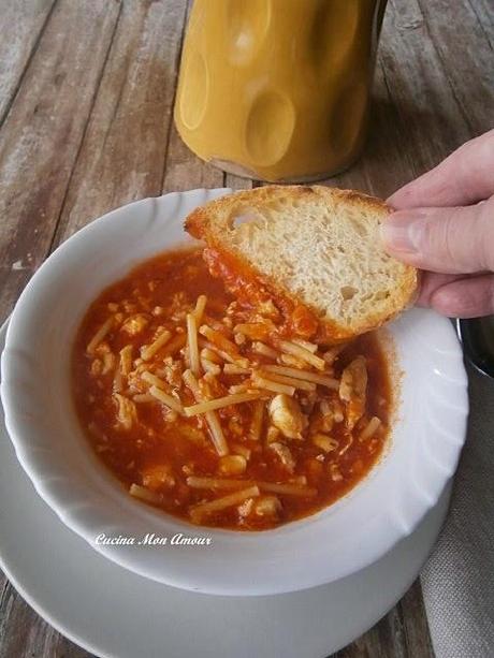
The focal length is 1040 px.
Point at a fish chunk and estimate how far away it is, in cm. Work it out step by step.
Pixel: (354, 390)
Edges: (351, 428), (357, 356)
Span in pixels = sqrt((357 - 351)^2 + (428 - 356)^2) = 72 px
True span: about 2.6 cm
Depth = focal length * true span / span in pixels = 1040 * 2.6 / 72 = 37.6 cm
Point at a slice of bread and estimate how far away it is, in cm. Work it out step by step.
Pixel: (308, 254)
Edges: (194, 211), (413, 295)
Span in pixels = sqrt((413 - 194)^2 + (295 - 211)^2) = 235 px
True span: about 8.7 cm
Depth = focal length * true span / span in pixels = 1040 * 8.7 / 235 = 38.5 cm
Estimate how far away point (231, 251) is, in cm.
39.1
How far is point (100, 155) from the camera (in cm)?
49.9
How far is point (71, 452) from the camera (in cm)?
33.9
